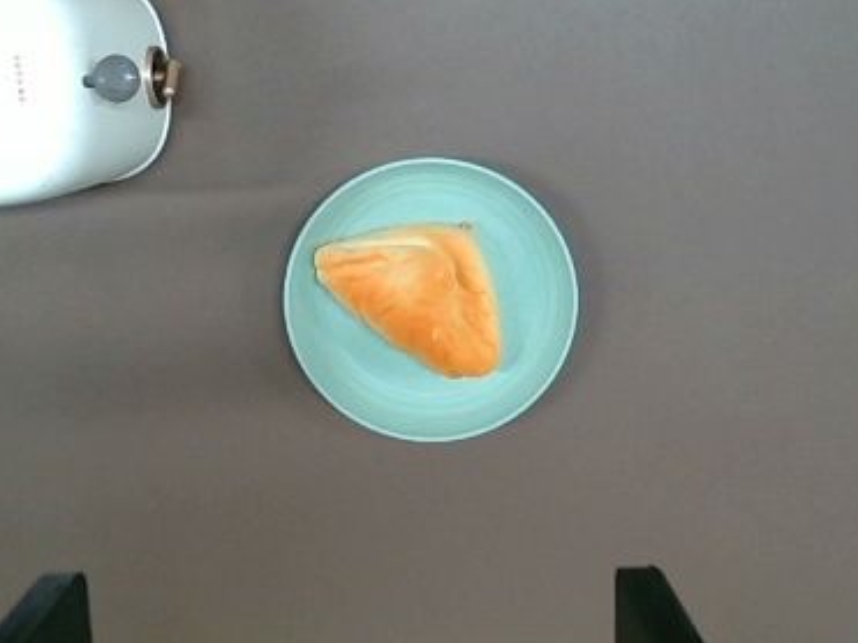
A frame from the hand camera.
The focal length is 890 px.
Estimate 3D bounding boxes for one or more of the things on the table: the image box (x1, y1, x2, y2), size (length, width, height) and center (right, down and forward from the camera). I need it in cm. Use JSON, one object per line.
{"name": "light green plate", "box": [284, 157, 578, 442], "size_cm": [19.5, 19.0, 1.7], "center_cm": [0.1, -1.3, 61.7]}

